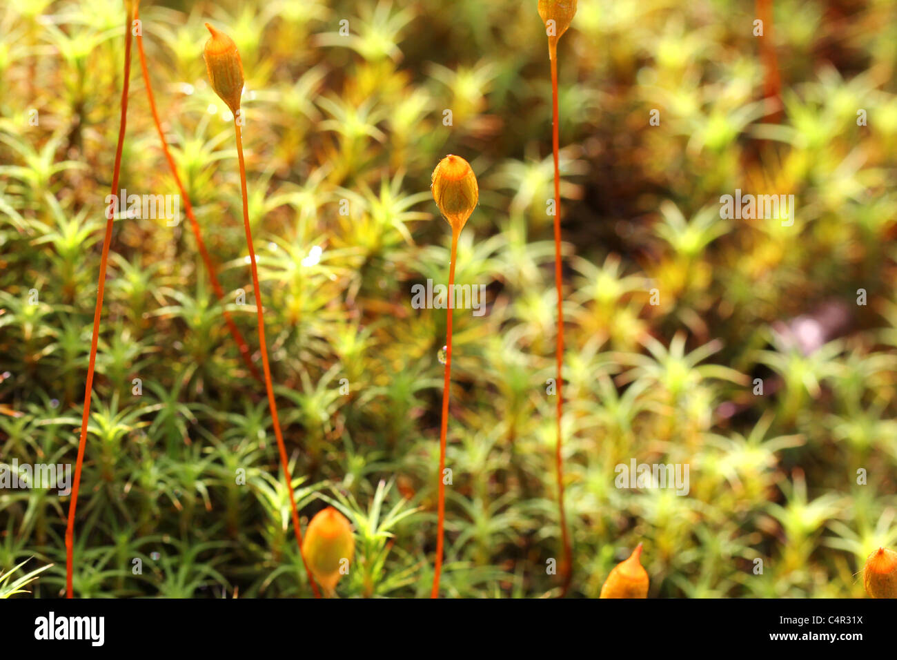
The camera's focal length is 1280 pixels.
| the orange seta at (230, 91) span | 3 cm |
